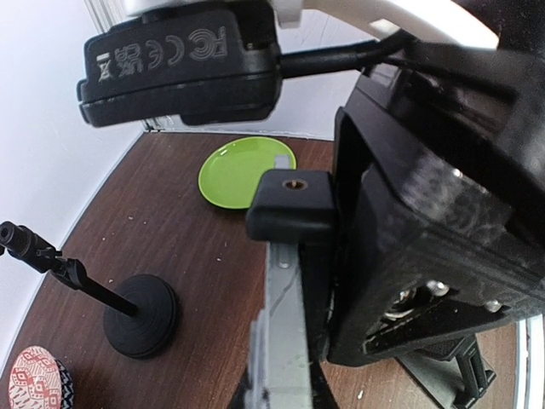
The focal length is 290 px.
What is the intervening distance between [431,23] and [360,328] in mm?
70

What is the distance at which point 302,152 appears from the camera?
1.516 ft

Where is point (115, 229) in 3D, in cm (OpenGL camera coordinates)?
(-27.2, -2.7, -41.9)

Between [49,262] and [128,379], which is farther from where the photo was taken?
[128,379]

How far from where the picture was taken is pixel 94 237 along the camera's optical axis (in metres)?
0.417

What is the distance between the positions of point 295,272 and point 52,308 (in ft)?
1.585

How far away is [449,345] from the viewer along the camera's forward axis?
0.586 ft

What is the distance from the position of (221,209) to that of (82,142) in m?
0.335

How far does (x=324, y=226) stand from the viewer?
0.228 ft

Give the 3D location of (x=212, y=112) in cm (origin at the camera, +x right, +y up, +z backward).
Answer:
(-1.4, 2.1, -5.5)

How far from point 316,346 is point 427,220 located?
6.7cm

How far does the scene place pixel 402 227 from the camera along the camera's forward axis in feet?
0.136

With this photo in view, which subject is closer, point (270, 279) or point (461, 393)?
point (270, 279)

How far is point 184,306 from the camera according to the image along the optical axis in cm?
32.7

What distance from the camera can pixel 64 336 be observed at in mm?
312

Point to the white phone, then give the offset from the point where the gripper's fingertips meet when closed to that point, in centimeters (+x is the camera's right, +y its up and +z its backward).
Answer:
[281, 342], offset (-0.1, 3.1, 4.8)

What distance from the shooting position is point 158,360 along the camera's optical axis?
11.31 inches

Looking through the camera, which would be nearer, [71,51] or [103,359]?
[103,359]
